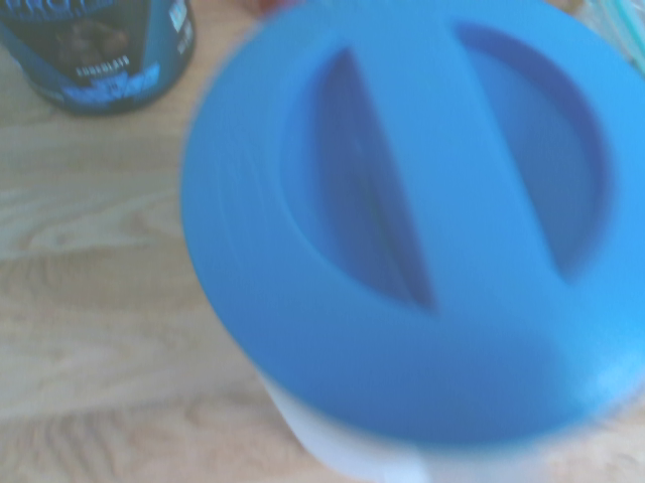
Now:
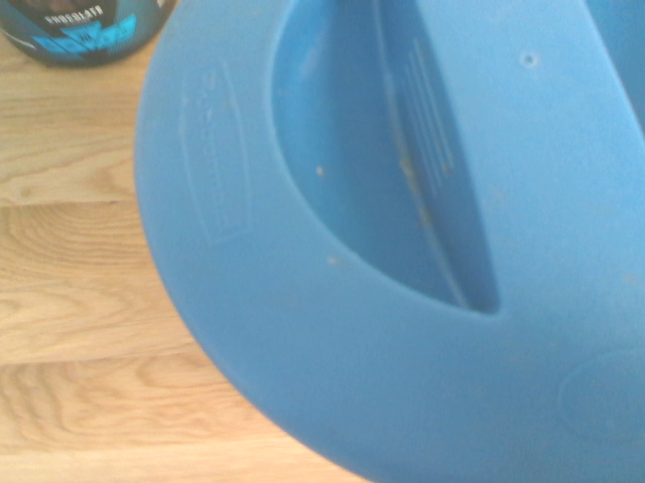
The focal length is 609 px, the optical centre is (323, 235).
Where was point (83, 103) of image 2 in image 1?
[111, 149]
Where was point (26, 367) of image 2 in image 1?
[74, 417]
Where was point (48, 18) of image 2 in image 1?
[79, 70]
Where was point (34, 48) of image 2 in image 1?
[63, 99]
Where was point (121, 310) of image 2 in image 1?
[164, 353]
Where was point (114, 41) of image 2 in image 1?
[139, 89]
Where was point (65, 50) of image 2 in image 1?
[92, 100]
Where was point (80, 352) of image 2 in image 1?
[126, 398]
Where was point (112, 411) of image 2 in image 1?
[162, 455]
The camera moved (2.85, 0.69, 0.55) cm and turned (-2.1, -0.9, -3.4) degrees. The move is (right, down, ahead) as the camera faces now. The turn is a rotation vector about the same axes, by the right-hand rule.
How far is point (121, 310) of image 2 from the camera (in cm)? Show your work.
Same point in image 1: (164, 353)
Lens distortion: small
Corrected for the turn = (164, 353) rotated by (2.1, 0.9, 3.4) degrees = (169, 320)
Shift in x = 169 - 121 = 48 px
Pixels from centre = 169 - 323 = -154 px
Depth = (focal length * move right - pixels from centre * move ahead) / shift = (609 * 2.85 - (-154) * 0.55) / 48 = (1735.65 - (-84.7)) / 48 = 1820.35 / 48 = 37.9 cm
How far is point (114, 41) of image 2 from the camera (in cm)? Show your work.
Same point in image 1: (139, 89)
Lens distortion: small
Corrected for the turn = (139, 89) rotated by (2.1, 0.9, 3.4) degrees = (157, 55)
Shift in x = 157 - 114 = 43 px
Pixels from centre = 157 - 323 = -166 px
Depth = (focal length * move right - pixels from centre * move ahead) / shift = (609 * 2.85 - (-166) * 0.55) / 43 = (1735.65 - (-91.3)) / 43 = 1826.95 / 43 = 42.5 cm
